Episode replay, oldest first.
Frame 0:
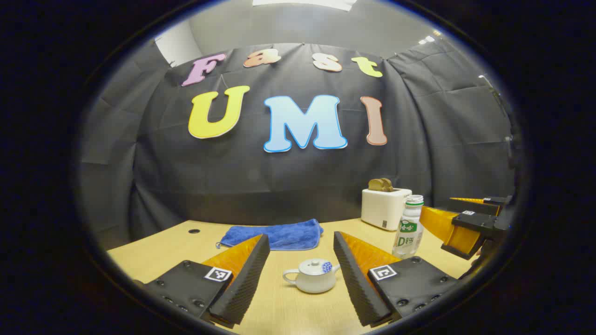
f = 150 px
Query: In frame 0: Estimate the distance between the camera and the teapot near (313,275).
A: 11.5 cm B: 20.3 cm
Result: B
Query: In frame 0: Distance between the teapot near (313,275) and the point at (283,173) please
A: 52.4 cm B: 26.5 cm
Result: A
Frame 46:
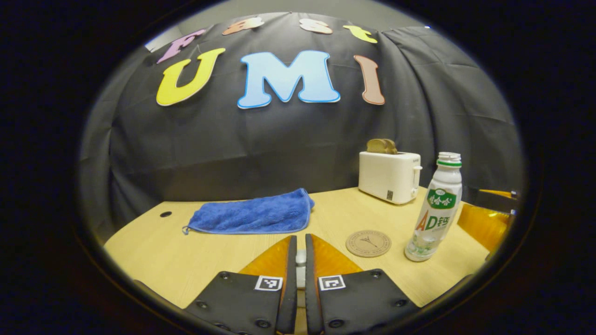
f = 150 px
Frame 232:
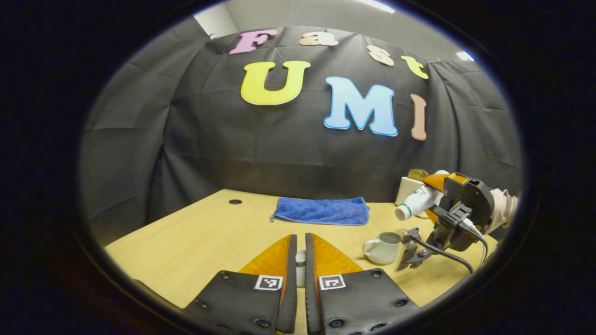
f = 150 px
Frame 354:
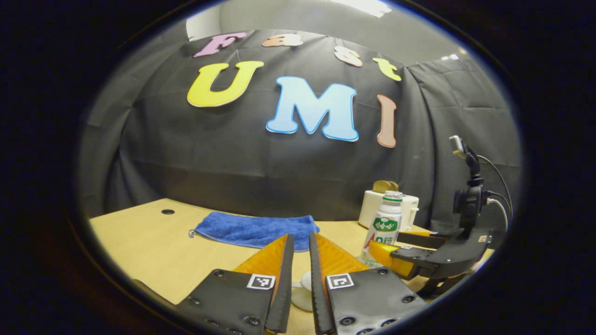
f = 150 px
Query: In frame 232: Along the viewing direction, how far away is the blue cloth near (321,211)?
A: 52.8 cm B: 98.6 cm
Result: A
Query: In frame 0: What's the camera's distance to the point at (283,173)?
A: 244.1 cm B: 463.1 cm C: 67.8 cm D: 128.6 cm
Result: C
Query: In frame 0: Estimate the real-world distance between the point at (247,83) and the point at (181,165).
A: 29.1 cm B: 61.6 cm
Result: B
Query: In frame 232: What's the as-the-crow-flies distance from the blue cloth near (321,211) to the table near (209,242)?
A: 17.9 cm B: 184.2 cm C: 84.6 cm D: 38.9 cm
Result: D
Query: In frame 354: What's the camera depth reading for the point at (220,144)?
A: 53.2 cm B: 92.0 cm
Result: A
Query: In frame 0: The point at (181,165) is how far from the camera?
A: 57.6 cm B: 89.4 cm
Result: A
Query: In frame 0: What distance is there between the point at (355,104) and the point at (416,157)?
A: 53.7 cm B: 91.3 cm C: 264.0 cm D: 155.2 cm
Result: A
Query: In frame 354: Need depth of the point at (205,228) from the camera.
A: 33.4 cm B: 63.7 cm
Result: A
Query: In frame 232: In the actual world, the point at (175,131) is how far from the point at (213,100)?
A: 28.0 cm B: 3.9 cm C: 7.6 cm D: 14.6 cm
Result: A
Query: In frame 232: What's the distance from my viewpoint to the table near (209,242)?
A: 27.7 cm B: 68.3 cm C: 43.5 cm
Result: A
